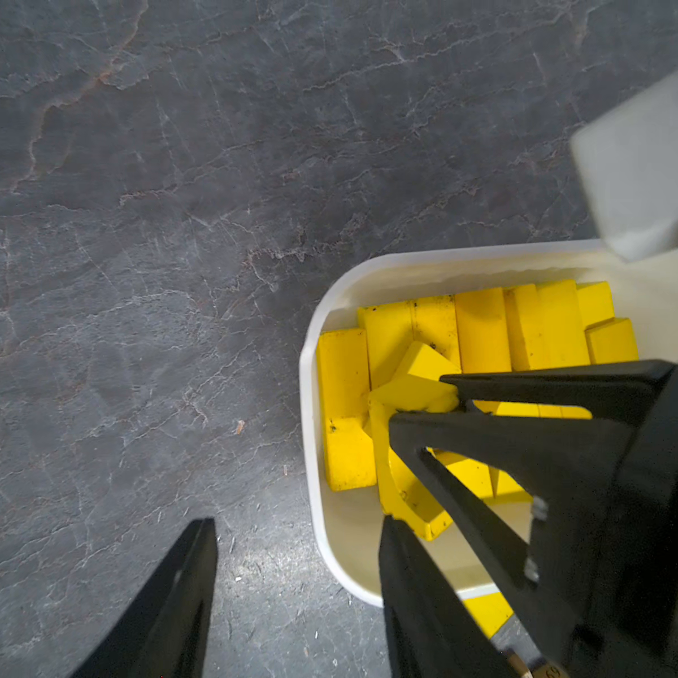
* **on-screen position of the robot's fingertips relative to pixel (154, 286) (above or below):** below
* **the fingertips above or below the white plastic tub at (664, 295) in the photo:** below
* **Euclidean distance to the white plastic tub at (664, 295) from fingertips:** 10.6 inches
